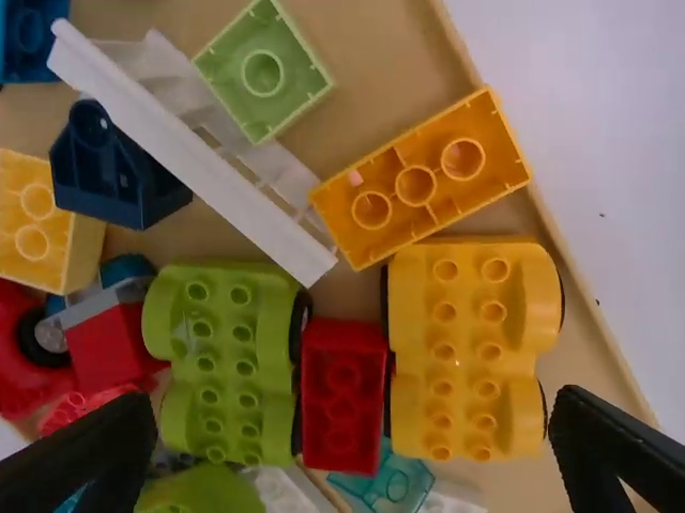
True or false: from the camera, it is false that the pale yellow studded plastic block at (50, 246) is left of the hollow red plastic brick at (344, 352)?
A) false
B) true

A) false

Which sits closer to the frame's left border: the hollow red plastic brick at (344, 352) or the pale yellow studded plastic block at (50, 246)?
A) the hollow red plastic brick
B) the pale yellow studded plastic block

B) the pale yellow studded plastic block

